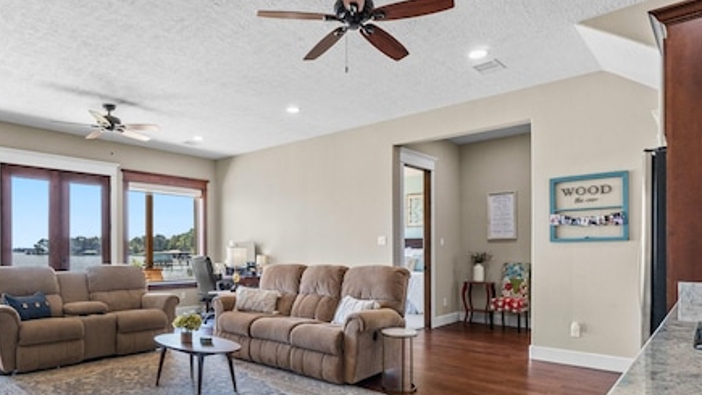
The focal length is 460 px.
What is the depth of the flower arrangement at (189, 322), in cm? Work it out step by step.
Edges: (172, 322), (203, 320)
Physical span ~ 25.2 cm
Span in the image = sqrt((203 - 172)**2 + (322 - 320)**2) = 31 px
Distance = focal length * physical span / span in the image = 460 * 25.2 / 31 = 373.9 cm
